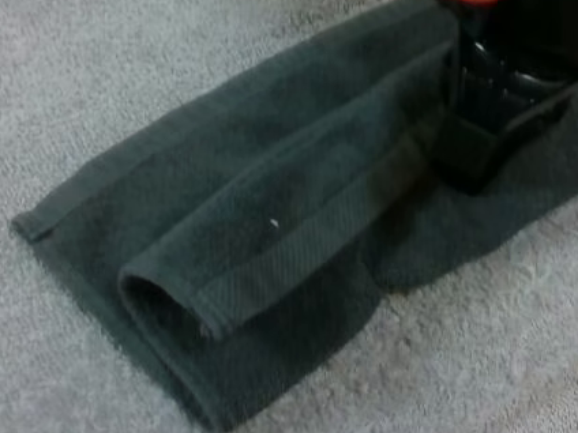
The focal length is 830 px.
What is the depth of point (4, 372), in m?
0.260
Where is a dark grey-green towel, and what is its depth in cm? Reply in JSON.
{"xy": [237, 237], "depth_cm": 26.0}
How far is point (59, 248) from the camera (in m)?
0.272
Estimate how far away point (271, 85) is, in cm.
30.4
